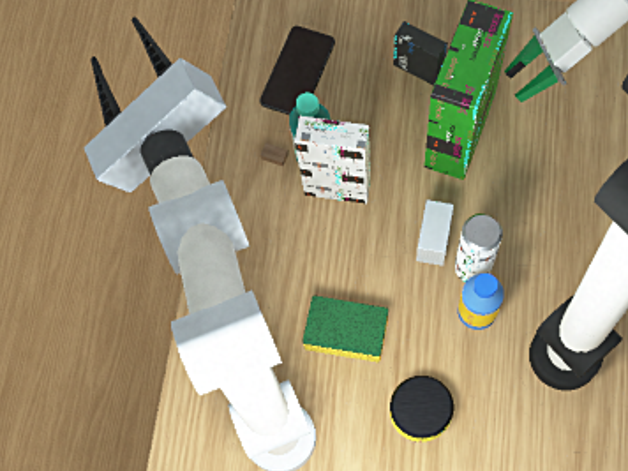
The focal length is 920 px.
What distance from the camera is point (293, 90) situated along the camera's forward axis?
1416 mm

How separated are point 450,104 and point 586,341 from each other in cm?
34.9

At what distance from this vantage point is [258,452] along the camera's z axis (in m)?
1.070

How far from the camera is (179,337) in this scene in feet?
2.615

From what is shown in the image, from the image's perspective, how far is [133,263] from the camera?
2.214 meters

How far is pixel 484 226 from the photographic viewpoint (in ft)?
3.854

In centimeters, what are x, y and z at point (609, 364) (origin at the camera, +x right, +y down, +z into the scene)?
(40.8, 17.7, 122.7)

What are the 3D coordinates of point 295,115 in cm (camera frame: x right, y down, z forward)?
(-2.4, -16.2, 127.1)

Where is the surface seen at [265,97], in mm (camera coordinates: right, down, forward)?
(-71, -206, 1415)

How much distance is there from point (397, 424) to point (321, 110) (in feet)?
1.433

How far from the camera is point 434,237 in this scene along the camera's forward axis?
126.3 cm

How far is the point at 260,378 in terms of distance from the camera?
877mm

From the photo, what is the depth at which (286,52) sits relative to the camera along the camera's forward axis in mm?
1443

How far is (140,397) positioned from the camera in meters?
2.087
